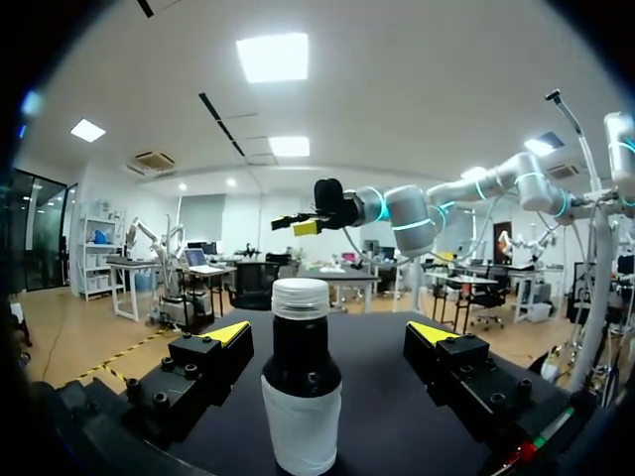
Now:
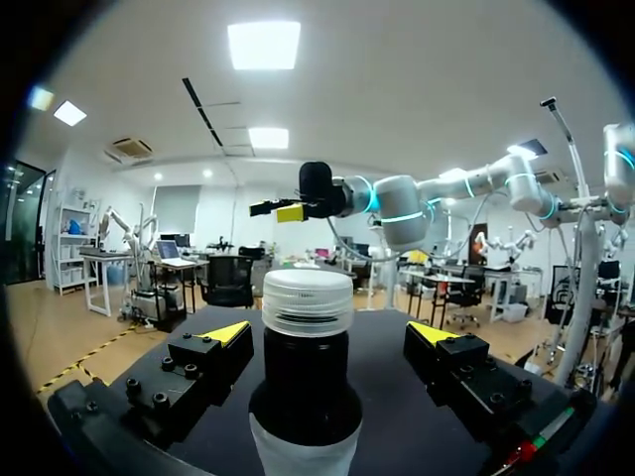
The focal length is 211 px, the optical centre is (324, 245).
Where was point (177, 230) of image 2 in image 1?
[203, 238]
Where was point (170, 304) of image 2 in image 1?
[198, 310]
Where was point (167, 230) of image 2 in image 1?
[193, 238]
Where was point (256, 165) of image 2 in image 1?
[279, 172]
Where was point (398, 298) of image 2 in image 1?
[423, 301]
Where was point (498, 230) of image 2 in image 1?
[521, 228]
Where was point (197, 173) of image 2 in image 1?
[221, 182]
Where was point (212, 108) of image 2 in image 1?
[231, 120]
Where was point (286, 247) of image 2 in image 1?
[312, 252]
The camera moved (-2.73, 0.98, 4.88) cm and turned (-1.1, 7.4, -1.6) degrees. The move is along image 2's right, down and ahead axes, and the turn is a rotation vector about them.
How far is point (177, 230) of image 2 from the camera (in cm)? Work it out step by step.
Same point in image 1: (203, 238)
Lens distortion: too large to triangulate
Depth ≈ 407.0 cm
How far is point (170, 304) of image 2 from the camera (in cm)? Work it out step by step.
Same point in image 1: (198, 310)
Lens distortion: too large to triangulate
Depth ≈ 197.9 cm
